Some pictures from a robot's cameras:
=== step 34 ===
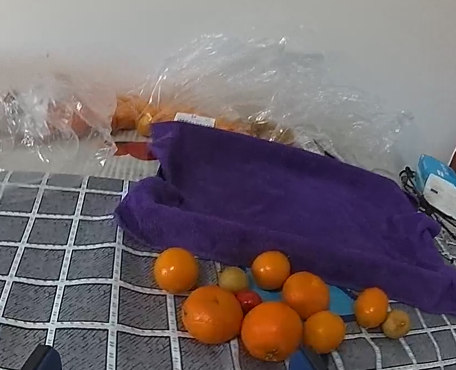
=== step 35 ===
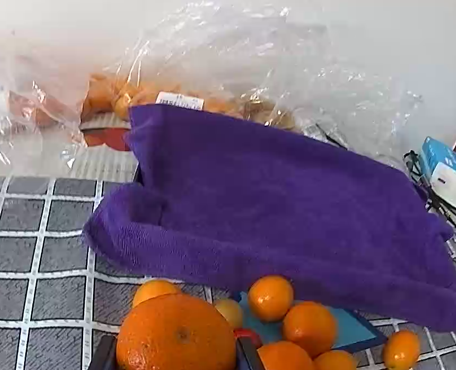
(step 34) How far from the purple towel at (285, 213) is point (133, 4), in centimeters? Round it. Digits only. 39
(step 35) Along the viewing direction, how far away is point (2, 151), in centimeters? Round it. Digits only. 26
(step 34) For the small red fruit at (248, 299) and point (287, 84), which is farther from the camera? point (287, 84)
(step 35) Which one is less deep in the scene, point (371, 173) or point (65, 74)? point (65, 74)
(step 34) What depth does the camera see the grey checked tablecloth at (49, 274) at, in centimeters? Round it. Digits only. 22
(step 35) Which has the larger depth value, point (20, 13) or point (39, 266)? point (20, 13)
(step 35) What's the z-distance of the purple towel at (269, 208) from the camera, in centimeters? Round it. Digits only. 32
